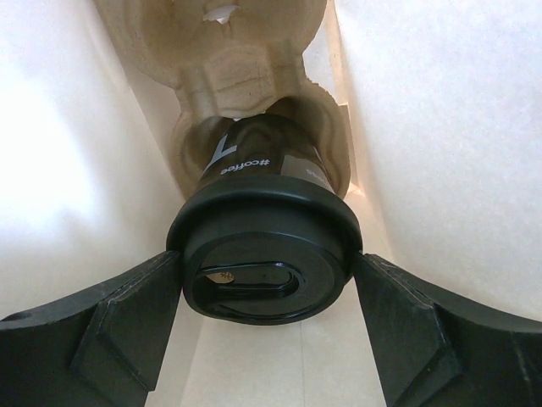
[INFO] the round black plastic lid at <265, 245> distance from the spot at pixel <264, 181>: 22 mm
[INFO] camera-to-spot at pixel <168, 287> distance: 111 mm
